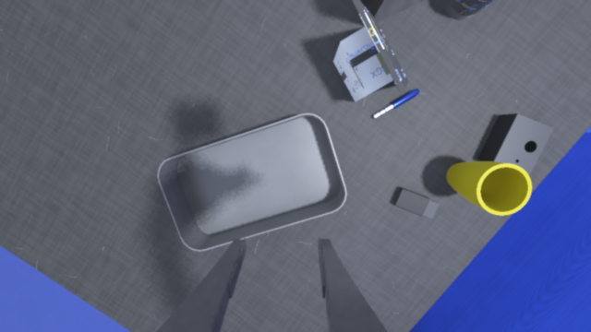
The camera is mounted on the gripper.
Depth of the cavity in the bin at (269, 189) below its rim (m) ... 0.052 meters
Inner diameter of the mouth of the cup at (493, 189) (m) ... 0.051 meters
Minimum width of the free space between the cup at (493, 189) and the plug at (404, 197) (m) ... 0.027 meters
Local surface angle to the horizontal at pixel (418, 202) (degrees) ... 0°
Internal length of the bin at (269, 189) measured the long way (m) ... 0.226 meters
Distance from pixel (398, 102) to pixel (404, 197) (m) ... 0.132 meters
